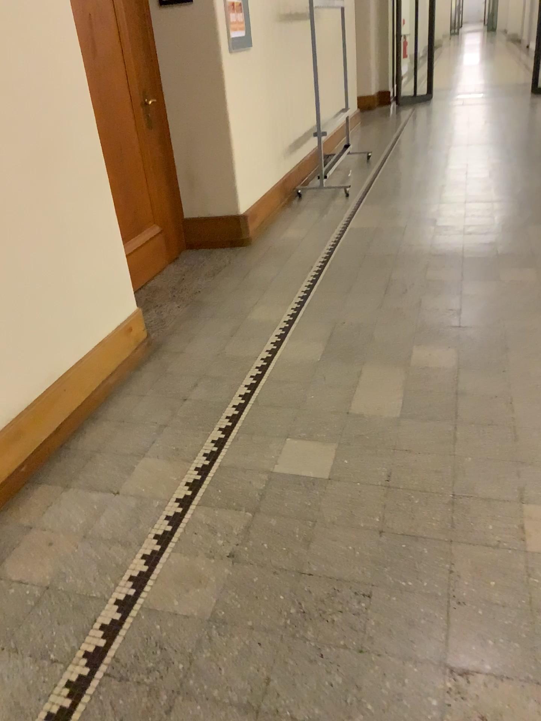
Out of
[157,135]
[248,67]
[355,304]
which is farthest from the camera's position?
[248,67]

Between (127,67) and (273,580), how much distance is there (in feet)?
10.1

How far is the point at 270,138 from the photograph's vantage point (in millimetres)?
4703

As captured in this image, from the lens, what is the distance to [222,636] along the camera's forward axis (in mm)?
1528

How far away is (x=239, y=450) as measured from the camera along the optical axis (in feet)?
7.27

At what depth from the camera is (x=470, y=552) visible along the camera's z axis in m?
1.69

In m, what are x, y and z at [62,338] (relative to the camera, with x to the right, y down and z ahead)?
(-0.82, -0.06, 2.38)

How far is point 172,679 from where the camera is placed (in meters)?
1.44

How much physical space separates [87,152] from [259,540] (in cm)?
170

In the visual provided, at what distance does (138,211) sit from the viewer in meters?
3.75

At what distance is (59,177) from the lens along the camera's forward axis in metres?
2.30

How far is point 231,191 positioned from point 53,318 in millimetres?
2234

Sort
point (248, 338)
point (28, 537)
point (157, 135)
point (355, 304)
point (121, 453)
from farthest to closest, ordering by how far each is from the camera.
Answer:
point (157, 135), point (355, 304), point (248, 338), point (121, 453), point (28, 537)

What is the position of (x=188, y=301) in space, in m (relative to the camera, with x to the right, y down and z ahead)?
(-0.47, -0.30, 3.50)

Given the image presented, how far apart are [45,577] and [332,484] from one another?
3.04 ft

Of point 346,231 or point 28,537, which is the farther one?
point 346,231

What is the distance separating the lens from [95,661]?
1.51m

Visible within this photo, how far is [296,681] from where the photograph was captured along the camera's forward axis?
55.3 inches

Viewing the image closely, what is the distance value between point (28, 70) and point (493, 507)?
213 centimetres

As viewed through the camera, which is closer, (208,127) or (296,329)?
(296,329)

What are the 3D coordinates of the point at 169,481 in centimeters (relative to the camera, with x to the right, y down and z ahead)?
(-35, 45, 209)

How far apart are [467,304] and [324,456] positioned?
1.43 metres

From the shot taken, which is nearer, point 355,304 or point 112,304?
point 112,304
